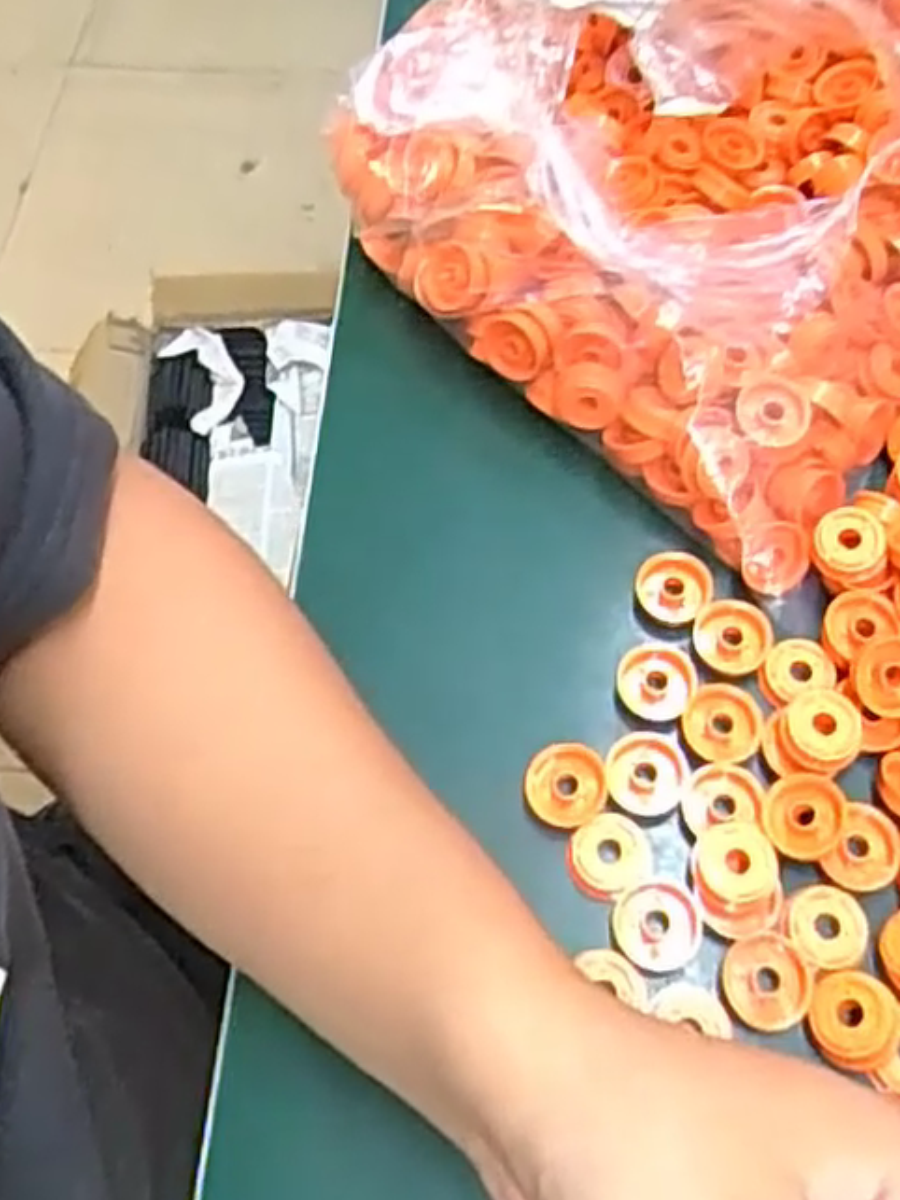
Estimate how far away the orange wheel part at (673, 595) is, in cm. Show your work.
Opposite edges: (633, 591), (714, 591)
True span ≈ 2.9 cm
Apparent span = 714 - 633 = 81 px
Focal length ≈ 1180 px
Distance = focal length × true span / apparent span = 1180 × 2.9 / 81 = 42.2 cm
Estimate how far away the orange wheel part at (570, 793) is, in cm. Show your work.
Opposite edges: (565, 743), (565, 833)
True span ≈ 2.8 cm
Apparent span = 833 - 743 = 90 px
Distance = focal length × true span / apparent span = 1180 × 2.8 / 90 = 36.7 cm
